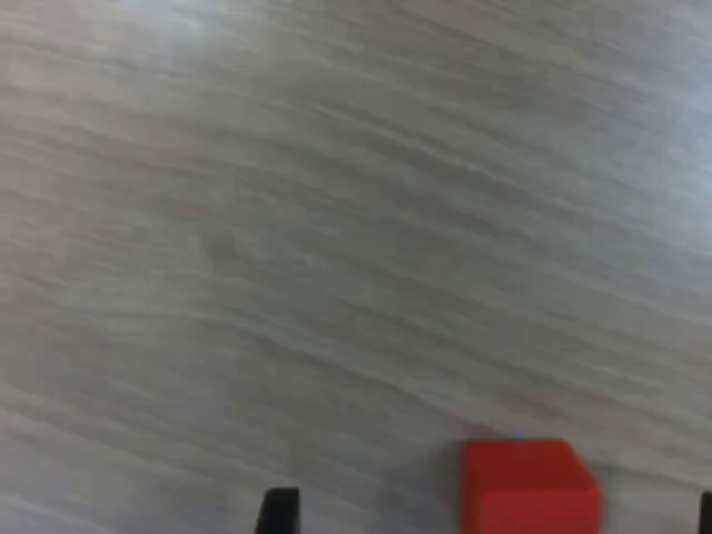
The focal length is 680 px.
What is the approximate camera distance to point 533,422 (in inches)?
6.60

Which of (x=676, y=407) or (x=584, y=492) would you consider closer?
(x=584, y=492)

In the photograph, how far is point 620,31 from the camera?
0.154 metres

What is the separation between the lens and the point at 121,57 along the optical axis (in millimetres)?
155

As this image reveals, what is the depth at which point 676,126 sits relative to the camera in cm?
15.7

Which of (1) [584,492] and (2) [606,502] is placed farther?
(2) [606,502]

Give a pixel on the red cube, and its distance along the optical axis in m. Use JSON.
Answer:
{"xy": [528, 485], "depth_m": 0.145}

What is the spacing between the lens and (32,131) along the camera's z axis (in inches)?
6.18

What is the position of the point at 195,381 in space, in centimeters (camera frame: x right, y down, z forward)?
(-3.9, 2.7, 16.6)

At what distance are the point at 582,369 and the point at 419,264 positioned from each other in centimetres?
4.7

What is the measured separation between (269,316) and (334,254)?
0.071 ft

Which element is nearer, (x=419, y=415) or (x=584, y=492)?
(x=584, y=492)

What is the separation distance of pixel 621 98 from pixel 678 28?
1.9cm

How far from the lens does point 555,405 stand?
16.7 centimetres

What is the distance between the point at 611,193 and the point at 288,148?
0.076 m

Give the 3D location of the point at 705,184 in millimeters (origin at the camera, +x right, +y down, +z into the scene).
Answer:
(81, -20, 159)

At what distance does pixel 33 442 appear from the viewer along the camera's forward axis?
16.8cm

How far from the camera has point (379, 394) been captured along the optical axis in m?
0.166
